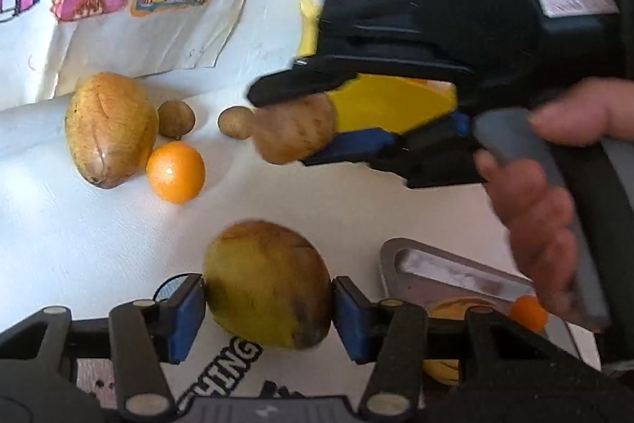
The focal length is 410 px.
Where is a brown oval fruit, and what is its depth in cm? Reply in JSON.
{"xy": [111, 115], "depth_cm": 19.6}
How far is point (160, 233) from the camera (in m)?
0.209
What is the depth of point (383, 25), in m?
0.147
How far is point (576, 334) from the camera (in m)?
0.315
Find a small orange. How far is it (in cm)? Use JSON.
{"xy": [176, 168], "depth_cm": 21.7}
